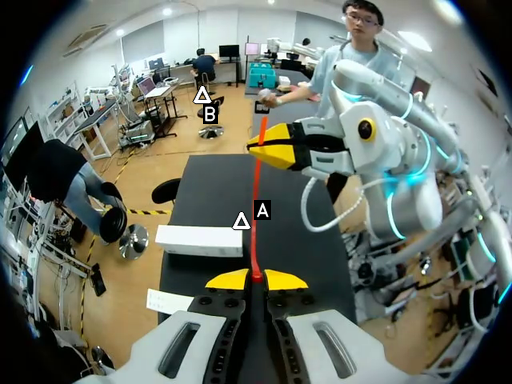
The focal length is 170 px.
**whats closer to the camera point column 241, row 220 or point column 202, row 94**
point column 241, row 220

